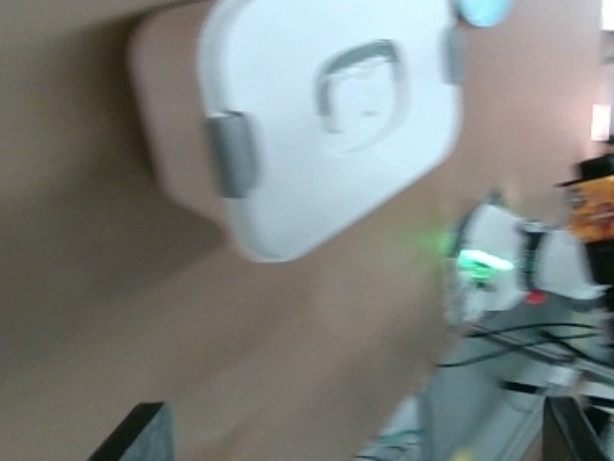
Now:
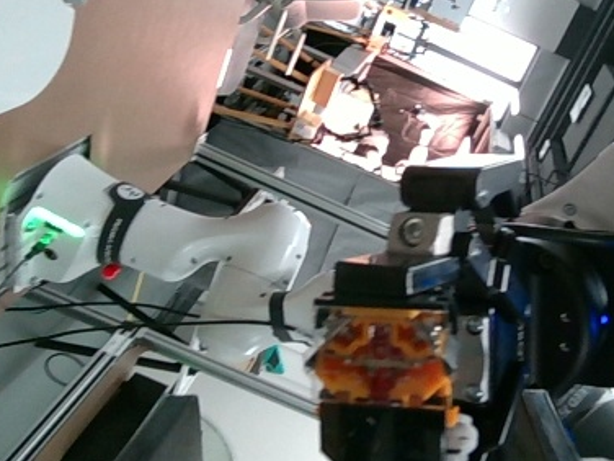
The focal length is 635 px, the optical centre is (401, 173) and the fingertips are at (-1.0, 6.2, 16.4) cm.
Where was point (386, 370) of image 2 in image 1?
[605, 218]
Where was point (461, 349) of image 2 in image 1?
out of view
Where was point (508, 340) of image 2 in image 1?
out of view
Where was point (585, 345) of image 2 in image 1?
out of view
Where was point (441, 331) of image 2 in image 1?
out of view
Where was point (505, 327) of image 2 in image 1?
out of view
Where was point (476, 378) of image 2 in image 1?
out of view
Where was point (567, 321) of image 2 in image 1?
out of view
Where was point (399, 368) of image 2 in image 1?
out of view
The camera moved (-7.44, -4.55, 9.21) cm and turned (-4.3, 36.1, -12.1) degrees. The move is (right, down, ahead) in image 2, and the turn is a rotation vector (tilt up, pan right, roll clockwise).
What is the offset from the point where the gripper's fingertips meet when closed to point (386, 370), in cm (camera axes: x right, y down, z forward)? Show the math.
Same point in image 1: (605, 218)
Lens distortion: small
Corrected for the turn = (605, 218) rotated by (4.3, -36.1, 12.1) degrees = (185, 167)
Disparity in y = 167 - 370 = -203 px
Pixels from centre = 167 - 173 = -6 px
Depth = (focal length * move down - pixels from centre * move ahead) / disparity = (635 * (-4.55) - (-6) * 9.21) / (-203) = (-2889.25 - (-55.26)) / (-203) = -2833.99 / (-203) = 14.0 cm
Right of the camera = (x - centre x) * depth / focal length = (386 - 401) * 14.0 / 635 = -0.3 cm
Down from the camera = (y - centre y) * depth / focal length = (370 - 173) * 14.0 / 635 = 4.3 cm
From the fingertips = (right, down, depth) - fingertips = (-0.3, 4.3, 14.0) - (-1.0, 6.2, 16.4) = (0.7, -1.9, -2.4) cm
Would the fingertips close on that exact spot? no
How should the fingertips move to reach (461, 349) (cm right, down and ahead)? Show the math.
Same point in image 1: out of view, so can't triangulate
Depth by eye ~ 21.0 cm
Right of the camera = (x - centre x) * depth / focal length = (461 - 401) * 21.0 / 635 = 2.0 cm
Down from the camera = (y - centre y) * depth / focal length = (349 - 173) * 21.0 / 635 = 5.8 cm
From the fingertips = (right, down, depth) - fingertips = (2.0, 5.8, 21.0) - (-1.0, 6.2, 16.4) = (3.0, -0.4, 4.6) cm
Would the fingertips close on that exact spot? no
